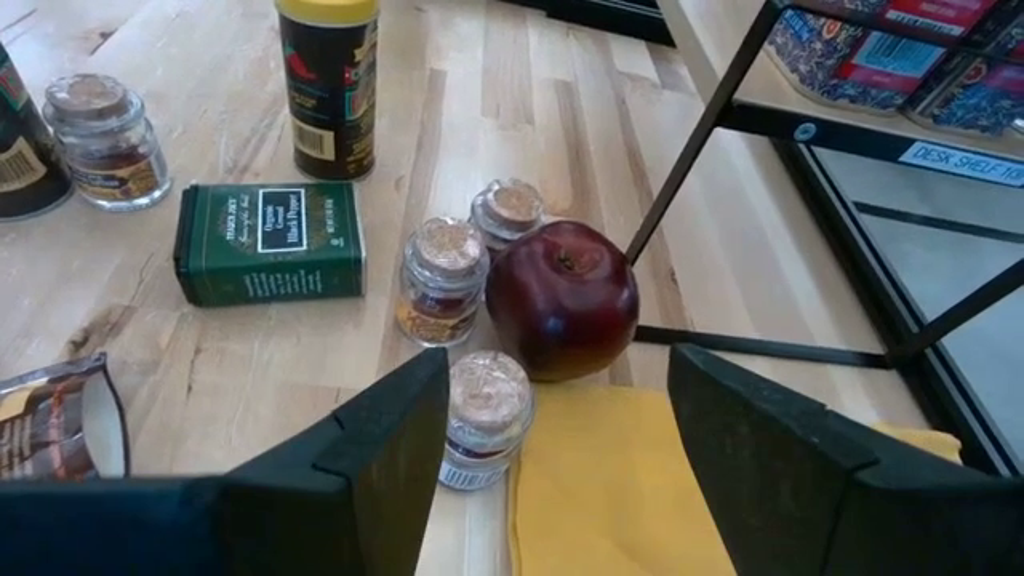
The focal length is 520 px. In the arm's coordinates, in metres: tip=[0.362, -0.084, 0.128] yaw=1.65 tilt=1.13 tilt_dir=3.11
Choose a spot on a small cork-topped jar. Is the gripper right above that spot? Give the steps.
Small cork-topped jar: at (485, 412)
Spot straight below the gripper: (460, 556)
Offset right in the image ≈ -0.002 m
Offset up in the image ≈ 0.033 m
Image right, in the arm's axes = (cos(yaw), sin(yaw)) = (cos(1.65), sin(1.65)) = (-0.079, 0.997)
Image up, in the arm's axes = (-sin(yaw), cos(yaw)) = (-0.997, -0.079)
Move = offset right × image right + offset up × image up = -0.002 × (-0.079, 0.997) + 0.033 × (-0.997, -0.079) = (-0.033, -0.005) m
Target = tip + move = (0.362, -0.084) + (-0.033, -0.005) = (0.329, -0.089) m
Distance to move = √((-0.033)² + (-0.005)²) = 0.033 m
Lined up (within 0.02 m)? 0.033 ≥ 0.02, so no
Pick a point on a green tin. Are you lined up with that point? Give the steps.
Green tin: at (269, 240)
Spot straight below the gripper: (460, 556)
Offset right in the image ≈ -0.104 m
Offset up in the image ≈ 0.118 m
Image right, in the arm's axes = (cos(yaw), sin(yaw)) = (cos(1.65), sin(1.65)) = (-0.079, 0.997)
Image up, in the arm's axes = (-sin(yaw), cos(yaw)) = (-0.997, -0.079)
Move = offset right × image right + offset up × image up = -0.104 × (-0.079, 0.997) + 0.118 × (-0.997, -0.079) = (-0.109, -0.113) m
Target = tip + move = (0.362, -0.084) + (-0.109, -0.113) = (0.253, -0.197) m
Distance to move = √((-0.109)² + (-0.113)²) = 0.157 m
Lined up (within 0.02 m)? 0.157 ≥ 0.02, so no
